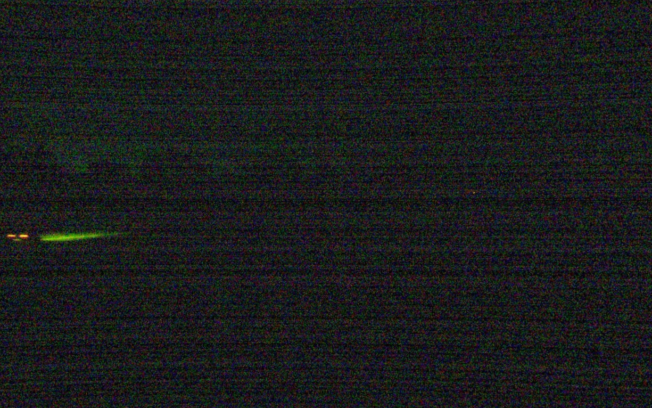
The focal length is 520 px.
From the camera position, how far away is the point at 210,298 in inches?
460

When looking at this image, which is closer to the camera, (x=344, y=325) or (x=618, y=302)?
(x=344, y=325)

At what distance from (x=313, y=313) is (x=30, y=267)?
16.9 meters

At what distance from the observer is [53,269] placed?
63.4ft

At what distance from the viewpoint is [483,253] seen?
29.3 metres

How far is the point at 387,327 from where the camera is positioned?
7996 mm

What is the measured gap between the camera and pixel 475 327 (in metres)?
8.35

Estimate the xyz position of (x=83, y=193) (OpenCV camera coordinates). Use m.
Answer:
(-36.17, -1.55, 74.27)

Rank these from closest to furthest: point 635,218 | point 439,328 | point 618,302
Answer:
1. point 439,328
2. point 618,302
3. point 635,218

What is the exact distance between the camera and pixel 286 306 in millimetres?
10417

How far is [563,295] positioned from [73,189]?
251 ft

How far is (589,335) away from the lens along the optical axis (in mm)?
7998

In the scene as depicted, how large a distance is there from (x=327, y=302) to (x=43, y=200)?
67.9 meters

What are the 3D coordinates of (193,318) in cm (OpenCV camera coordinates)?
(-209, 174, 798)

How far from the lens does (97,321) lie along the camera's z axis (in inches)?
319

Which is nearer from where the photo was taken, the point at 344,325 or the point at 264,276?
the point at 344,325

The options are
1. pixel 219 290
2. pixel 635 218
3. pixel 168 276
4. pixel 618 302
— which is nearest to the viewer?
pixel 618 302

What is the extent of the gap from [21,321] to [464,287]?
390 inches

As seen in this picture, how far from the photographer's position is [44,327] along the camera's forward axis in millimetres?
8156

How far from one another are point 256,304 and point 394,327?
3603mm

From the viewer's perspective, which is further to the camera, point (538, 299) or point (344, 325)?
point (538, 299)

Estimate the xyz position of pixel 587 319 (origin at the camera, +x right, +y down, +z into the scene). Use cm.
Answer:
(453, 198, 980)

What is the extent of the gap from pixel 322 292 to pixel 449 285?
10.9ft
